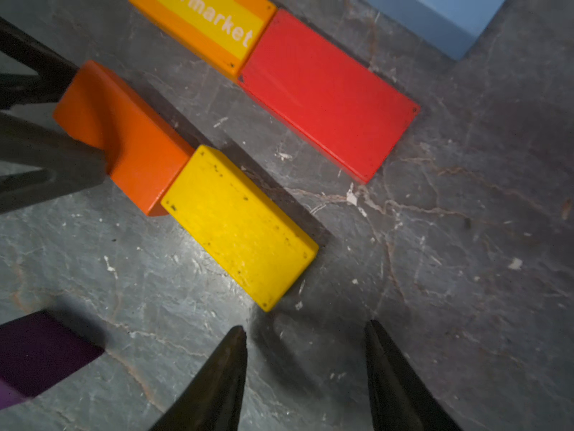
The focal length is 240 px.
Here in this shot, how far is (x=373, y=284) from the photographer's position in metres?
0.095

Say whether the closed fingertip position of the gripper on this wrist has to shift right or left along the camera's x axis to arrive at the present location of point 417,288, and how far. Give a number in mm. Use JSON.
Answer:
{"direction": "right", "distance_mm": 43}

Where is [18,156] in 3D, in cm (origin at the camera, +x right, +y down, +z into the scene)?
(-8.2, -1.7, 8.0)

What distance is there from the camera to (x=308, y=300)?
101mm

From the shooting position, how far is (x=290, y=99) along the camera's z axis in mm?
85

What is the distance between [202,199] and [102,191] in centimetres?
6.2

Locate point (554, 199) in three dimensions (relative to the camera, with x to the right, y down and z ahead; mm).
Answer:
(96, -5, 79)

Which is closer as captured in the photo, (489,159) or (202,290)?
(489,159)

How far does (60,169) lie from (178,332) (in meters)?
0.076

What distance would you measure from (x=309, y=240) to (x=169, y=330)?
0.254ft

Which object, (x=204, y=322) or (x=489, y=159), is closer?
(x=489, y=159)

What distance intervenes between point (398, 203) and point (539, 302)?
60 millimetres

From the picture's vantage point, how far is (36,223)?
131mm

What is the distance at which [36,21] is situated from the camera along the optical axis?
126 millimetres

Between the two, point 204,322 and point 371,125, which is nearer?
point 371,125

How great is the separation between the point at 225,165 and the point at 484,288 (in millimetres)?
107

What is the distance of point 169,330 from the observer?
0.116 meters

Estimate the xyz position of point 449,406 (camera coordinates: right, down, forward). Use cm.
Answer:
(6.3, 6.9, 9.1)

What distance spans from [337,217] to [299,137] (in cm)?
3.4

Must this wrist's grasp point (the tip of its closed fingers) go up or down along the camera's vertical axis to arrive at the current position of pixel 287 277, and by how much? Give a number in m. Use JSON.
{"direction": "up", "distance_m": 0.027}

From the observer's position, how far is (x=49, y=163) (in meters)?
0.087

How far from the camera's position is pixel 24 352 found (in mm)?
114

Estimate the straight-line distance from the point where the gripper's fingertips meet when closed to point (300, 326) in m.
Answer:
0.008

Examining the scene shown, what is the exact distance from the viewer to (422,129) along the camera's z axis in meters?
0.088

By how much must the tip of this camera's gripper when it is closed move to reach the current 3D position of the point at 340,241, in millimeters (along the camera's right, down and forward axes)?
(14, -38, 1)
